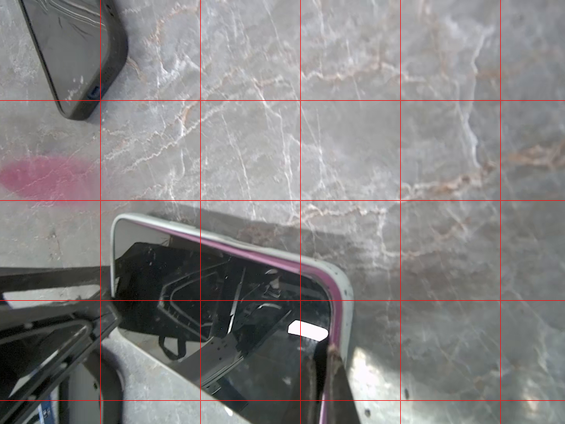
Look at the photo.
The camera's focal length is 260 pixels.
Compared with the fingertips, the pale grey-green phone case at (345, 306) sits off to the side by 12 millimetres right.
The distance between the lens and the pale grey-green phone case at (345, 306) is 105 millimetres.
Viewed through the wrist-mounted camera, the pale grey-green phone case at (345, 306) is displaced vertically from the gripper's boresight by 12 millimetres up.
